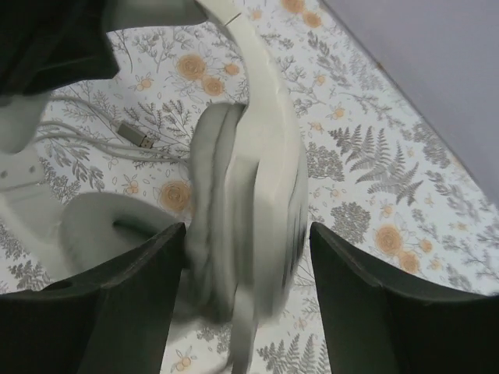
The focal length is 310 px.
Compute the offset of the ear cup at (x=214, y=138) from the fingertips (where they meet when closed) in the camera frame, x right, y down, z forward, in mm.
(-14, -42, -17)
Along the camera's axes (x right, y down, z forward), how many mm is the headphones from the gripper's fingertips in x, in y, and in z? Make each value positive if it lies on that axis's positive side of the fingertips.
(0, 0, -27)
